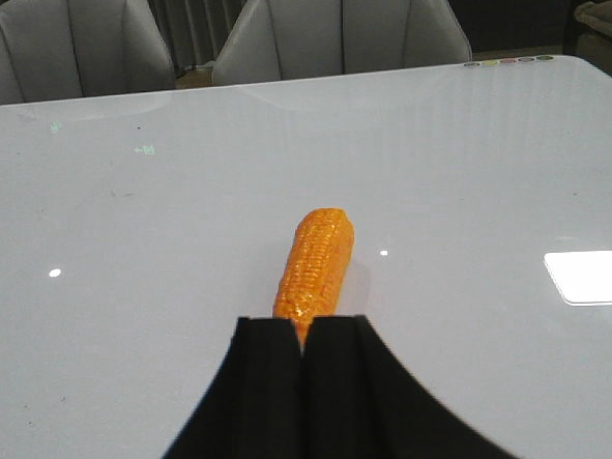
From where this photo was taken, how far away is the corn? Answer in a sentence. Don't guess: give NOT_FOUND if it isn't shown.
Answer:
The range from the camera to the corn is 0.353 m.
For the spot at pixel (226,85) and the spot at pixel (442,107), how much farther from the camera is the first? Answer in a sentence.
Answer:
From the camera, the spot at pixel (226,85) is more distant than the spot at pixel (442,107) by 0.258 m.
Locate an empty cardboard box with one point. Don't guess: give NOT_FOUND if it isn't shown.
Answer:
NOT_FOUND
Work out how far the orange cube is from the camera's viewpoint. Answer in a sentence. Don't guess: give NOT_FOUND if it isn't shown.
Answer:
NOT_FOUND
